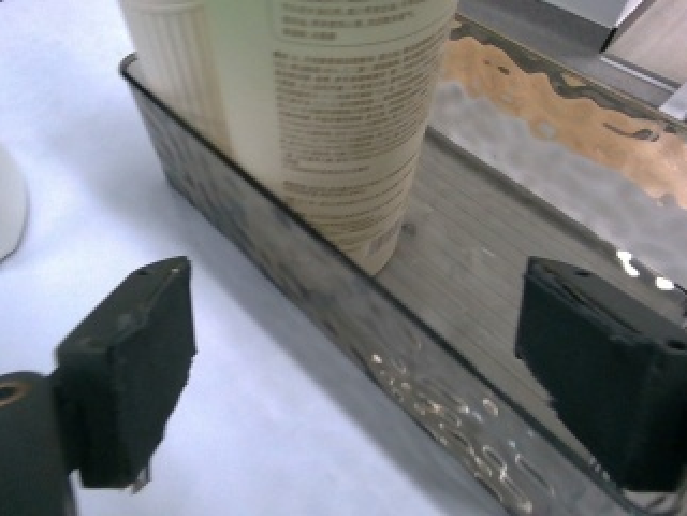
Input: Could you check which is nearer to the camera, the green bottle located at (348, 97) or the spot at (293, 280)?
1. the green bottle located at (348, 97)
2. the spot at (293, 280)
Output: 1.
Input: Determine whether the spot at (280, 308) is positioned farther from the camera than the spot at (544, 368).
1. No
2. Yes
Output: 2.
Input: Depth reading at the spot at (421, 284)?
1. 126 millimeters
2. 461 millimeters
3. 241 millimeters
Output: 3.
